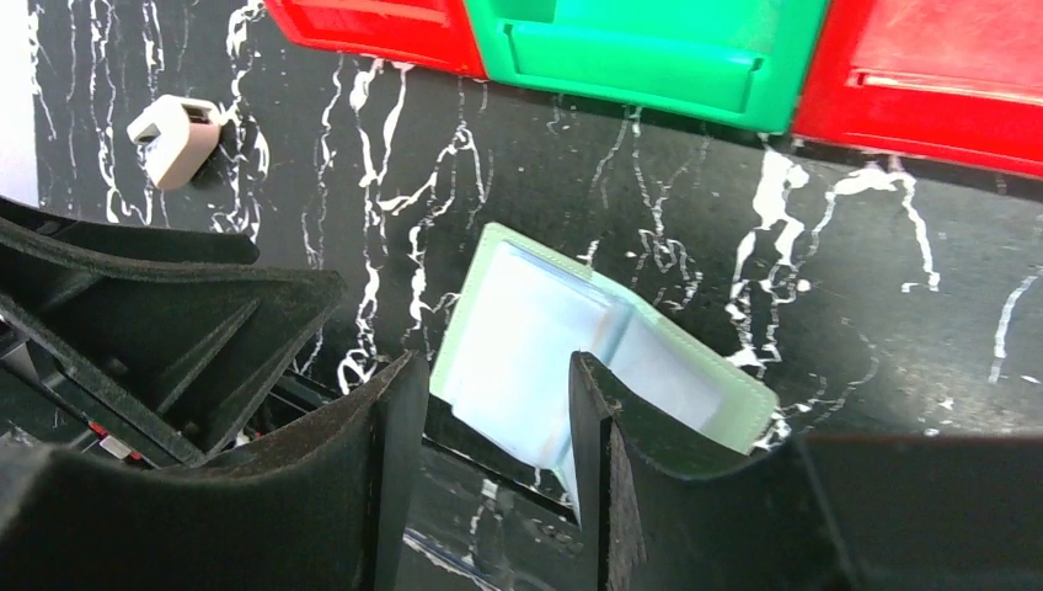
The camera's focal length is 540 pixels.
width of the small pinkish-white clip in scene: 2.1 inches
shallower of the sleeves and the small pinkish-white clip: The sleeves
